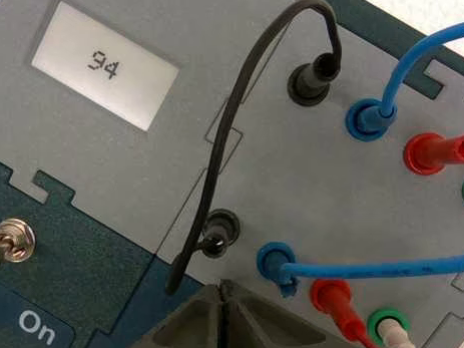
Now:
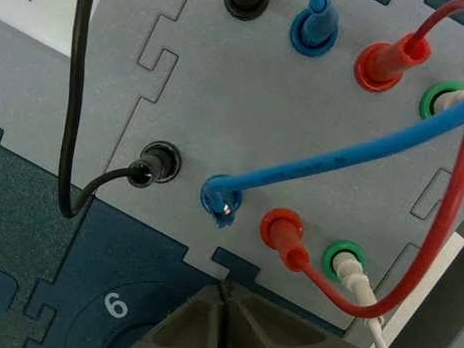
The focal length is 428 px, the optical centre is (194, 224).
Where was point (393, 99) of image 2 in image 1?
[438, 182]
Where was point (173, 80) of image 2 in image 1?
[237, 155]
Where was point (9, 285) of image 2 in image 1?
[67, 334]
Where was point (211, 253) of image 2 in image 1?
hidden
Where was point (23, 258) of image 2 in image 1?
[83, 309]
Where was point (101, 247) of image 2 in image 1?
[159, 302]
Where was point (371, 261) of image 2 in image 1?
[414, 327]
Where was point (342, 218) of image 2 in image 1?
[387, 286]
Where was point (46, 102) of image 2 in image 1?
[117, 169]
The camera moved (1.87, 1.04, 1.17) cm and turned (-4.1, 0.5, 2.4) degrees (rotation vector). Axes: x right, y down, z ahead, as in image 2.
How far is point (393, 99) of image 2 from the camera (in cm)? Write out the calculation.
Match in image 1: (438, 182)
Lens distortion: small
With the camera's turn undone = (438, 182) rotated by (4.1, -0.5, -2.4) degrees = (433, 141)
Shift in y = 141 - 99 = 42 px
Pixels from centre = 141 - 224 = -83 px
Depth = (focal length · move down - pixels from centre · move ahead) / shift = (428 · 1.04 - (-83) · 1.17) / 42 = (445.12 - (-97.11)) / 42 = 542.23 / 42 = 12.9 cm
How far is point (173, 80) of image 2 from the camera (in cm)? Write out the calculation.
Match in image 1: (237, 155)
Lens distortion: small
With the camera's turn undone = (237, 155) rotated by (4.1, -0.5, -2.4) degrees = (230, 122)
Shift in x = 230 - 173 = 57 px
Pixels from centre = 230 - 194 = 36 px
Depth = (focal length · move right - pixels from centre · move ahead) / shift = (428 · 1.87 - 36 · 1.17) / 57 = (800.36 - 42.12) / 57 = 758.24 / 57 = 13.3 cm
